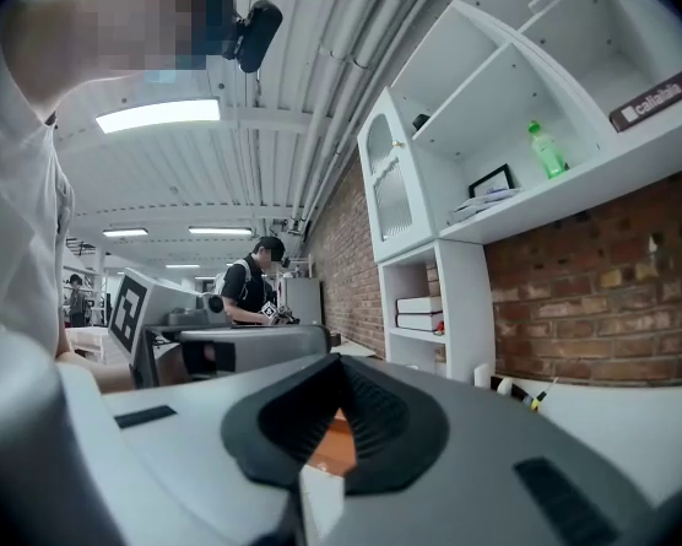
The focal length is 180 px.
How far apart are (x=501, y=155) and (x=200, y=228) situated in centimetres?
387.2

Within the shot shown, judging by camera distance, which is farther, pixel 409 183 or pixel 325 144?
pixel 325 144

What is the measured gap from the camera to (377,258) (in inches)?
26.87

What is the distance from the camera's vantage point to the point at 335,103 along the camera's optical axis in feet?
4.276

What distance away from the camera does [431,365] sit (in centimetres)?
67.7

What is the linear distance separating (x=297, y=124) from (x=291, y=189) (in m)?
1.366

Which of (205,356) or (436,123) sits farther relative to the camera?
(436,123)

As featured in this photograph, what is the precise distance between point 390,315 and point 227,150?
244.7cm

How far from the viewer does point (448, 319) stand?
39.8cm

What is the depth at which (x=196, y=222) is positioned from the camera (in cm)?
293.9

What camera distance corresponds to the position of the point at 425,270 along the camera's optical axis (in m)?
0.739

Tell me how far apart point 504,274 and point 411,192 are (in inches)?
16.47

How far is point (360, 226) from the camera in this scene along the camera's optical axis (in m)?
1.550

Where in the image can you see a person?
(255, 284)

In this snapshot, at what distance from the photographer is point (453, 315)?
40.5cm

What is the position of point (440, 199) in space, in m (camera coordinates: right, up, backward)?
(0.283, 0.208, -0.464)

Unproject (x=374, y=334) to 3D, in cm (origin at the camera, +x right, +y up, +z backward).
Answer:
(25.3, -46.6, -135.5)

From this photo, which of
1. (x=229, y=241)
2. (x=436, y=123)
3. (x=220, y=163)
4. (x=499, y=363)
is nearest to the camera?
(x=436, y=123)
